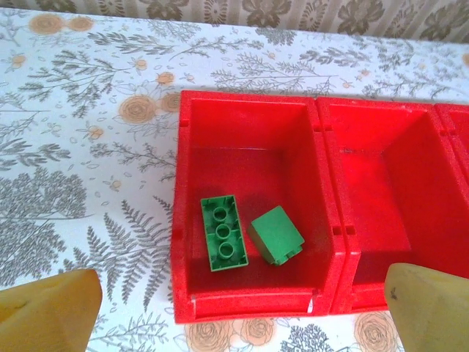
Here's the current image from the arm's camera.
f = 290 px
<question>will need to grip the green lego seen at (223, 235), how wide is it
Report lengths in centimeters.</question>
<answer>It's about 3.1 centimeters across.</answer>
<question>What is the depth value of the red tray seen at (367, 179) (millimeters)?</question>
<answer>Roughly 316 millimeters.</answer>
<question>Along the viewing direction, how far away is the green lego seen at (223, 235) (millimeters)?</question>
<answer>I'd estimate 256 millimeters.</answer>
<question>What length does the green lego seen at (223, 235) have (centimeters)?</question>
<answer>It's about 6.3 centimeters long.</answer>
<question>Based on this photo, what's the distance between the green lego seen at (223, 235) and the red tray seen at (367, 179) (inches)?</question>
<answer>My estimate is 6.9 inches.</answer>
